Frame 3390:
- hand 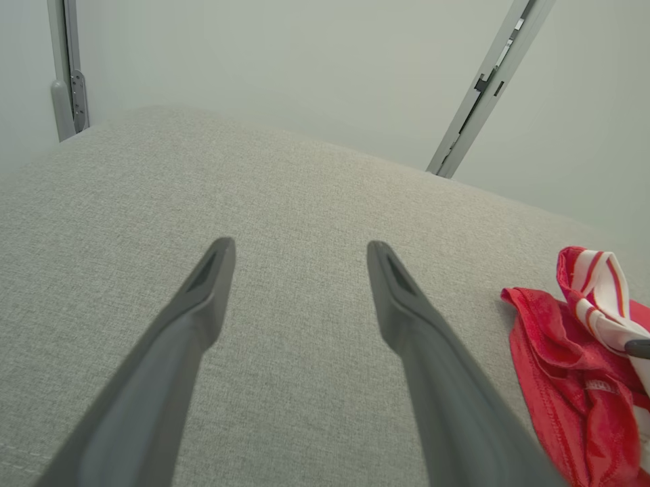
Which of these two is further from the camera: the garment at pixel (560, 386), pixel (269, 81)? Pixel (269, 81).
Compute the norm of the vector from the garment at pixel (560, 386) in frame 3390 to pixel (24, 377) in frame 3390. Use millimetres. 345 millimetres.
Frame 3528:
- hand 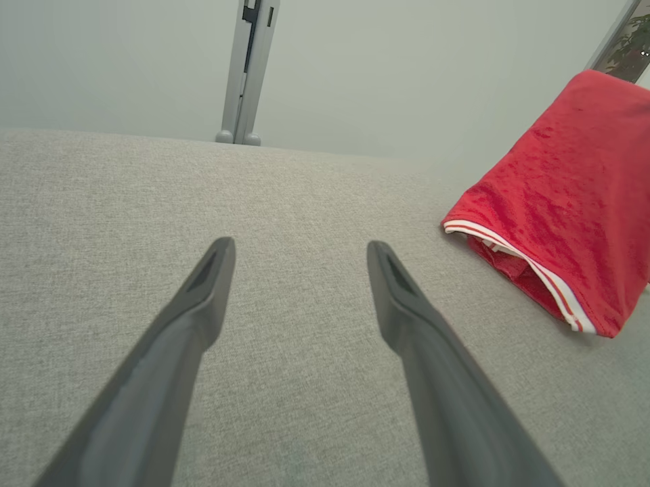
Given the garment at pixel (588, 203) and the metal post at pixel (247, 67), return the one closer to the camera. The garment.
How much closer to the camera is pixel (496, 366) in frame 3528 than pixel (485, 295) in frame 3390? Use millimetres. 74 millimetres.
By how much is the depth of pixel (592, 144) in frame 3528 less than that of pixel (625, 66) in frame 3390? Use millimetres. 427 millimetres.
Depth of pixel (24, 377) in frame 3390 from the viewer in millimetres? 162 millimetres.
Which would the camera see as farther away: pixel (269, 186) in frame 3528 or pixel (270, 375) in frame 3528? Pixel (269, 186) in frame 3528.
